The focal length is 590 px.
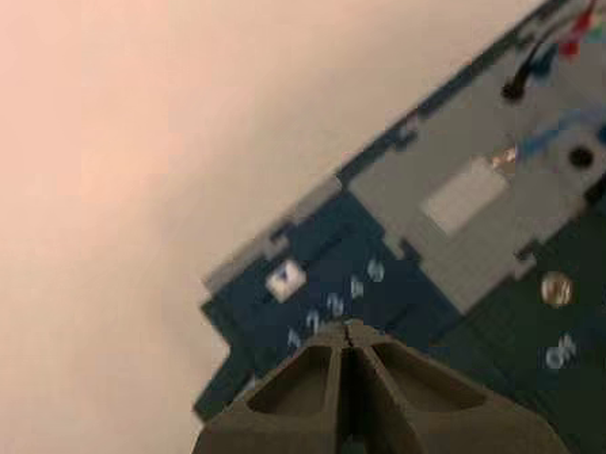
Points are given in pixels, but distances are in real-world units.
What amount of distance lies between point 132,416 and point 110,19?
12.32 inches

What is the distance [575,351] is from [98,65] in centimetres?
40.0

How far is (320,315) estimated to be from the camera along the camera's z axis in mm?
326

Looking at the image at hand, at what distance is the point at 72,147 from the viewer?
0.46m

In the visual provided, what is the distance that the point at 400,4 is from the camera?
18.39 inches

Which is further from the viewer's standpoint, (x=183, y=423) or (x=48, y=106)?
(x=48, y=106)

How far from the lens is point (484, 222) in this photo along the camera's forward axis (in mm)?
336

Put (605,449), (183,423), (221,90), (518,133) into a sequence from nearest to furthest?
(605,449) → (518,133) → (183,423) → (221,90)

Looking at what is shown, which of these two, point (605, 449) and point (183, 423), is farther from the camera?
point (183, 423)

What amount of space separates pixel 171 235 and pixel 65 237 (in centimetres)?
8.1

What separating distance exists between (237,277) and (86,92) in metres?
0.23

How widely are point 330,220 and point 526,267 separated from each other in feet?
0.37

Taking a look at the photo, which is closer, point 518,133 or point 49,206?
point 518,133

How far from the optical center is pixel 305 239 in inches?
13.32

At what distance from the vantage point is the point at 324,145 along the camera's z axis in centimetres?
44.4

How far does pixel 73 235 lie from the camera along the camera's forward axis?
44.0 cm

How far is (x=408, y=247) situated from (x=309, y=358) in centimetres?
23.6

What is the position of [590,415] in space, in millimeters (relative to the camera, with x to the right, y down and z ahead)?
(153, 101, 308)

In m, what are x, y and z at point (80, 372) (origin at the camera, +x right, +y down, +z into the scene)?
(-0.158, 0.104, 0.415)

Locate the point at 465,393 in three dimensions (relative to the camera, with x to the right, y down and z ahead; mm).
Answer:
(25, 26, 90)

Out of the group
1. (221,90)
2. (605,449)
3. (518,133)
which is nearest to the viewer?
(605,449)

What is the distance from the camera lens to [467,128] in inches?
13.80

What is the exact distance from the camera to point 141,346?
417 mm
